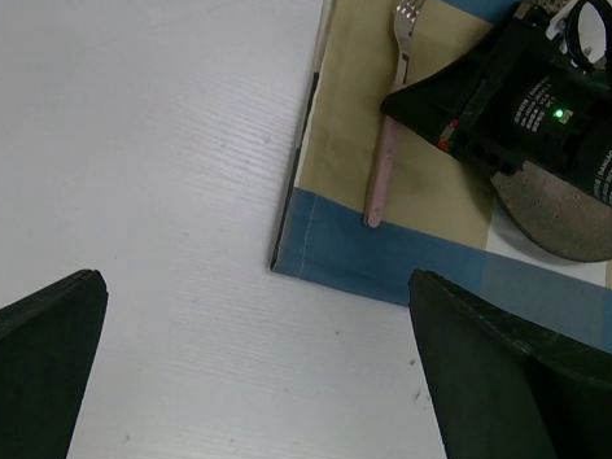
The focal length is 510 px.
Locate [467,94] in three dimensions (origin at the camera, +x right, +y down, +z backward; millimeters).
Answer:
(99, -84, -318)

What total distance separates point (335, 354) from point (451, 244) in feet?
0.429

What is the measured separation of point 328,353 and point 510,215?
0.188 metres

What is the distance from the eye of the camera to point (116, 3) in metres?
0.331

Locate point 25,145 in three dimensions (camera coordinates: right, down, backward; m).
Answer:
(-0.177, -0.053, -0.308)

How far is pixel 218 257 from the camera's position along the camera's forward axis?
0.351 m

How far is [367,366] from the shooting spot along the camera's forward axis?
1.280ft

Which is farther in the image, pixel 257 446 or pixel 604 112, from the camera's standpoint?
pixel 257 446

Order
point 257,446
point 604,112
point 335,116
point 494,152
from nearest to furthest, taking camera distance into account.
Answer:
point 604,112
point 494,152
point 257,446
point 335,116

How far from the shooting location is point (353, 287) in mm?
384

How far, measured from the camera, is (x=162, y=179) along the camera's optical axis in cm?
33.9

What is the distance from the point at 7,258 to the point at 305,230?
197mm

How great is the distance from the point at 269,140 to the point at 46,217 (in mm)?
159

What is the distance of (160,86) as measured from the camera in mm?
340

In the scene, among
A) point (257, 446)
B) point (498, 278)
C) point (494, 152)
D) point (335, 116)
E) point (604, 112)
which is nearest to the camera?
point (604, 112)

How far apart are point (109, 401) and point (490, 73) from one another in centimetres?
31.4

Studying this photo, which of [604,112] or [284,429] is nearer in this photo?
[604,112]

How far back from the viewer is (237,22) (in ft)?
1.187

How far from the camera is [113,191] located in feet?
1.073

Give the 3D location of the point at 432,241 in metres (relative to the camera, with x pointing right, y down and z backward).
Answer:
(0.100, 0.010, -0.410)

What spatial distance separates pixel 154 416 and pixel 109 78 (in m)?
0.227

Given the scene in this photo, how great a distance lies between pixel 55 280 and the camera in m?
0.312

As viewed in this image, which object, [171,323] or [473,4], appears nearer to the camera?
[171,323]
